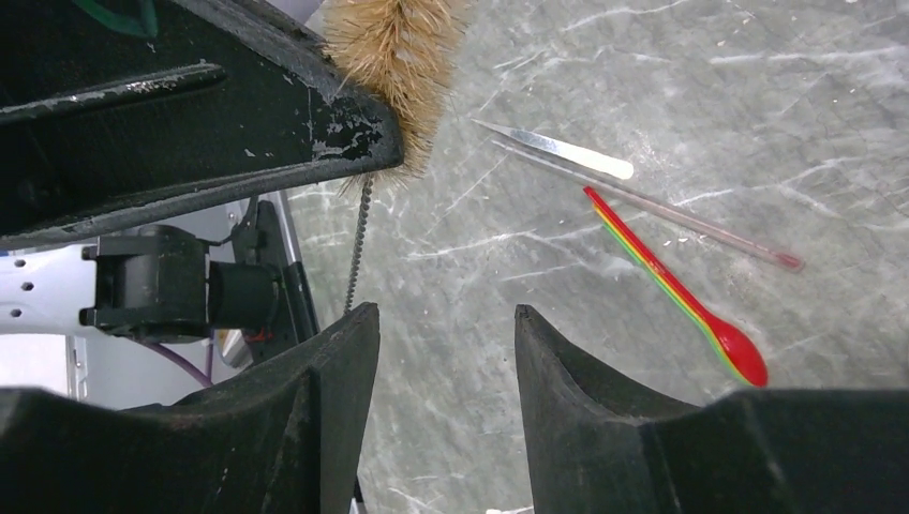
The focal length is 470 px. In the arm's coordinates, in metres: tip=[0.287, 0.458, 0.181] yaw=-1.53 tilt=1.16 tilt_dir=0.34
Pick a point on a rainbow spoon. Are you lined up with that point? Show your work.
Rainbow spoon: pixel (733, 347)
Spot straight below the gripper: (606, 328)
Error right in the picture ≈ 0.067 m
Error up in the picture ≈ -0.012 m
Picture right, in the arm's axes = (cos(yaw), sin(yaw)) = (cos(-1.53), sin(-1.53)) = (0.041, -0.999)
Picture up, in the arm's axes = (-sin(yaw), cos(yaw)) = (0.999, 0.041)
Move = error right · picture right + error up · picture up = 0.067 · (0.041, -0.999) + (-0.012) · (0.999, 0.041) = (-0.009, -0.067) m
New position = tip + move = (0.287, 0.458) + (-0.009, -0.067) = (0.278, 0.391) m
Length of the move = √((-0.009)² + (-0.067)²) = 0.068 m
Lined up (within 0.02 m)? 0.068 ≥ 0.02, so no
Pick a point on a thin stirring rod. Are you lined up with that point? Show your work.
Thin stirring rod: pixel (636, 198)
Spot straight below the gripper: (606, 328)
Error right in the picture ≈ 0.024 m
Error up in the picture ≈ 0.077 m
Picture right, in the arm's axes = (cos(yaw), sin(yaw)) = (cos(-1.53), sin(-1.53)) = (0.041, -0.999)
Picture up, in the arm's axes = (-sin(yaw), cos(yaw)) = (0.999, 0.041)
Move = error right · picture right + error up · picture up = 0.024 · (0.041, -0.999) + 0.077 · (0.999, 0.041) = (0.078, -0.021) m
New position = tip + move = (0.287, 0.458) + (0.078, -0.021) = (0.365, 0.437) m
Length of the move = √(0.078² + (-0.021)²) = 0.081 m
Lined up (within 0.02 m)? 0.081 ≥ 0.02, so no
